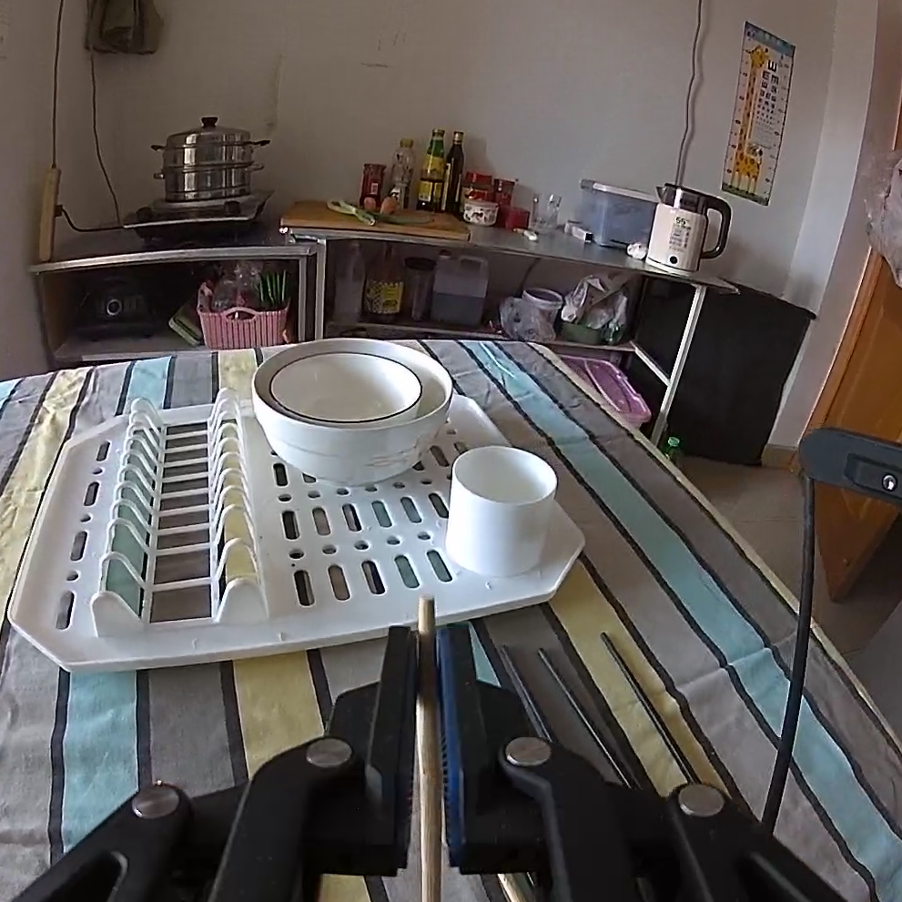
Subtracting the camera distance of the kettle from that of the white cup, is the result positive or negative? Negative
Which is safer from a crop that removes the bottom part of the photo, the white cup or the kettle? The kettle
A pointer held at the kettle should indicate the white cup. Which way in the image does it aim horizontally, right or left? Left
If the kettle were perfectly sharp in this shot, would any blur on the white cup come from it being in front of the focus or behind the focus? In front of the focus
Compared with the spot now at the image centre, does the kettle slip out of the picture later or earlier when the camera turns left? Earlier
Would a negative result for the width of the white cup minus the width of the kettle indicate a calculation mistake? No
